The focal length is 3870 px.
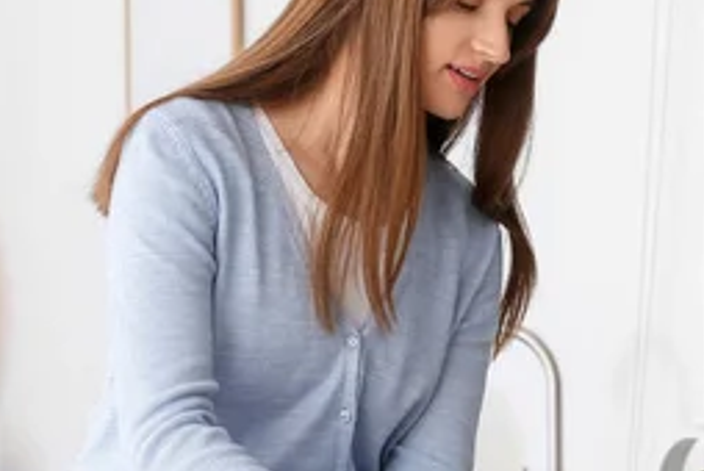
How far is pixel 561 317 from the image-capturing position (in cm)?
574

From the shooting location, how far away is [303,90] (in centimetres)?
333

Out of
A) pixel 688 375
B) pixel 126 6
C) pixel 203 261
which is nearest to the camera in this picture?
pixel 203 261

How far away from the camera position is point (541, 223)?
578cm

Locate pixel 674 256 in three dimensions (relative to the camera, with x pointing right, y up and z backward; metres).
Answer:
(0.46, -0.03, -5.51)

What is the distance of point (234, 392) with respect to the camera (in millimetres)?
3234

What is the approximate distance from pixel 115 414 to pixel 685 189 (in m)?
2.34

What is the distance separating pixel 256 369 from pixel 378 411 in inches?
6.1

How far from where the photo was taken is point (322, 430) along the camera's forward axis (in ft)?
10.8

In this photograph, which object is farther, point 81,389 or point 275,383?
point 81,389

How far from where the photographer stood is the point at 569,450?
572 cm

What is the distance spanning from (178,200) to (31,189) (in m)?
3.87

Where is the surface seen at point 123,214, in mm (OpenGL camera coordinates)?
(-188, 17, -3185)

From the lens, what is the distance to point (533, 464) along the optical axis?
5797 millimetres

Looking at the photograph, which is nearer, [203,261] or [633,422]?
[203,261]

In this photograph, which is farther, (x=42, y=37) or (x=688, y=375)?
(x=42, y=37)

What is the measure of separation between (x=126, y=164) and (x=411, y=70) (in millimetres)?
251

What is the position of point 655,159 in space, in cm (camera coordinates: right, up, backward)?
(43, 11, -554)

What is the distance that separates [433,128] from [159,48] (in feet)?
10.3

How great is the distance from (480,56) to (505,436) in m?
2.61

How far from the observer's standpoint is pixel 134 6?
668 centimetres

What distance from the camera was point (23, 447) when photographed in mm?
7017

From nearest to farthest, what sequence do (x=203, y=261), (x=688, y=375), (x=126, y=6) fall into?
(x=203, y=261)
(x=688, y=375)
(x=126, y=6)
